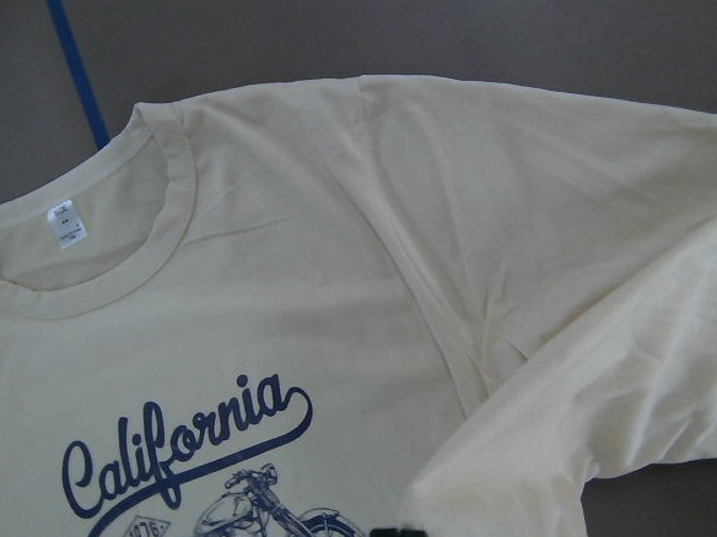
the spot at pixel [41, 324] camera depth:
35.7 cm.
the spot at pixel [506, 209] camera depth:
29.0 cm.
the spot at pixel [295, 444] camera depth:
31.5 cm.
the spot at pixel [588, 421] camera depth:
26.1 cm.
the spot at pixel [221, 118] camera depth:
32.2 cm.
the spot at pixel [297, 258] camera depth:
31.0 cm.
